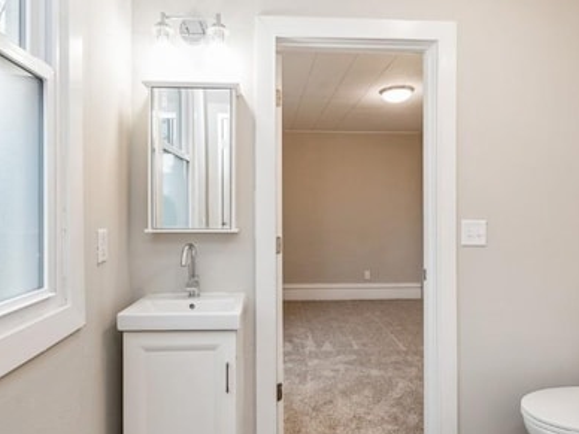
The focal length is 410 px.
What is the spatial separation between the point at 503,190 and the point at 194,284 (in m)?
1.48

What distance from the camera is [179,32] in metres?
1.75

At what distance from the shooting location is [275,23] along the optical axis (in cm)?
181

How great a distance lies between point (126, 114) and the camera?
1.71 meters

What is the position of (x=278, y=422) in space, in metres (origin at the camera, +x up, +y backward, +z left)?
(-0.98, -1.96, 0.05)

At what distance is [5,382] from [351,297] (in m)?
4.96

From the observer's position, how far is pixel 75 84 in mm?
1219

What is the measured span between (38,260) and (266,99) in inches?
44.2

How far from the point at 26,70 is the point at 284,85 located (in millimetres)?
2705

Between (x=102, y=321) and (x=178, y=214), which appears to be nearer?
(x=102, y=321)

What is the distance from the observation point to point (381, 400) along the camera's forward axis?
8.54 ft

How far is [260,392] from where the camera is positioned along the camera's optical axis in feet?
6.00

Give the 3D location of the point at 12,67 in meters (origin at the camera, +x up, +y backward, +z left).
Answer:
(0.37, -1.00, 0.69)

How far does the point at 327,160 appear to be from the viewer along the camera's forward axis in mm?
5557

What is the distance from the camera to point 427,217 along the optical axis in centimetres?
196

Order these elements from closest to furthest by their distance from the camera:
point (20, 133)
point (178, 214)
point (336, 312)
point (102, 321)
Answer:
point (20, 133), point (102, 321), point (178, 214), point (336, 312)

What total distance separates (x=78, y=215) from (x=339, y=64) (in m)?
2.38

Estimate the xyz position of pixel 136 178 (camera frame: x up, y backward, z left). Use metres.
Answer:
(0.17, -1.79, 0.68)

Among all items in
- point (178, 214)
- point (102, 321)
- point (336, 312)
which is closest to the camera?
point (102, 321)

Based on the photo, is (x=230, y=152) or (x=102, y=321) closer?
(x=102, y=321)

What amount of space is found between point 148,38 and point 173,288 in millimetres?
1117

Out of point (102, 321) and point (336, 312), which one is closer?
point (102, 321)

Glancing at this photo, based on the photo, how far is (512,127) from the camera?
1905mm
